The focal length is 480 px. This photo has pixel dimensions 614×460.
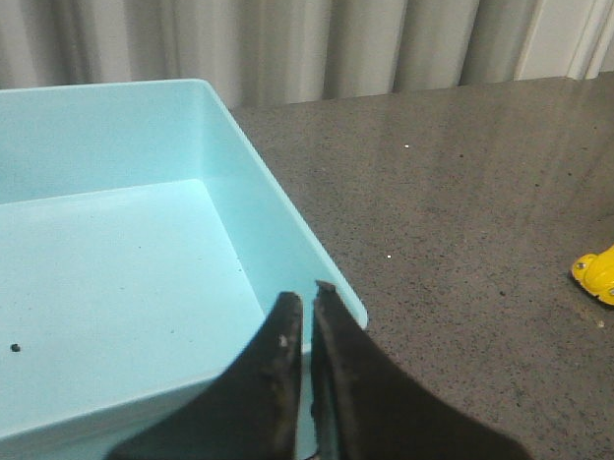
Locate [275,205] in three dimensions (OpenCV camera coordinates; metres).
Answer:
(-0.019, -0.014, 0.288)

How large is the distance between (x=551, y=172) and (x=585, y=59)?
1.346 ft

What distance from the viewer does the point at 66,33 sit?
20.19 inches

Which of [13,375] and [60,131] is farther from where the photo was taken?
[60,131]

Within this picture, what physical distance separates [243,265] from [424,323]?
0.457ft

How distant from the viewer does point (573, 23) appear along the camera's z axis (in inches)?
31.11

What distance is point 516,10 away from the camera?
2.460 feet

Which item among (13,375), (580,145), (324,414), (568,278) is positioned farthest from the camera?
(580,145)

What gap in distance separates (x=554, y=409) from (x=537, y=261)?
15.3 centimetres

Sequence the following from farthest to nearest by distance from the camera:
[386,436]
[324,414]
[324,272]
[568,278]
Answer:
1. [568,278]
2. [324,272]
3. [324,414]
4. [386,436]

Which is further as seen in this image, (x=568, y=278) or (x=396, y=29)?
(x=396, y=29)

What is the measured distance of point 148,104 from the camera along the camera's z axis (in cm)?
40.0

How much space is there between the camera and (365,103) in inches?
26.91

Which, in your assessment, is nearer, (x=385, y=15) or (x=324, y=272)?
(x=324, y=272)

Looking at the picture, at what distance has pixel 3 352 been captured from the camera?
0.968 feet

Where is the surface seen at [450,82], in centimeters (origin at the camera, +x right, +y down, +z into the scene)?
(22.6, -23.4, 76.1)

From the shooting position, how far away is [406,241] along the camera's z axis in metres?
0.432

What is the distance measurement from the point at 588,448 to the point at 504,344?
0.078 meters

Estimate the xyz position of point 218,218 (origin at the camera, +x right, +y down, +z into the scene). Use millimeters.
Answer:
(-76, -10, 416)

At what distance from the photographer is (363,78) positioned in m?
0.703

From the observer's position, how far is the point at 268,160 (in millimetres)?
523

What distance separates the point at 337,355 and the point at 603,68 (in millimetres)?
1020

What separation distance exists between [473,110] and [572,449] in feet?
1.710
